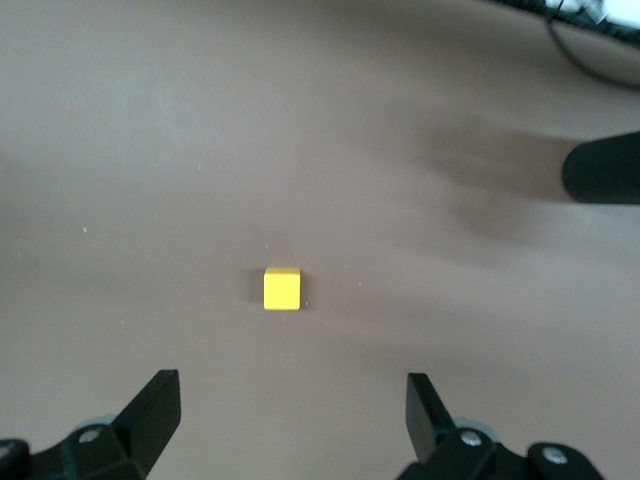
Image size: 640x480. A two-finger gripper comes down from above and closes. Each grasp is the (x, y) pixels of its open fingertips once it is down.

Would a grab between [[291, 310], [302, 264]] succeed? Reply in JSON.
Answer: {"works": true}

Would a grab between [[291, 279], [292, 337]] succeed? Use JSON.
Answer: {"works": false, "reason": "finger_hits_object"}

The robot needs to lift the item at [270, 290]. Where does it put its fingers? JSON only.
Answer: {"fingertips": [[259, 285], [306, 286]]}

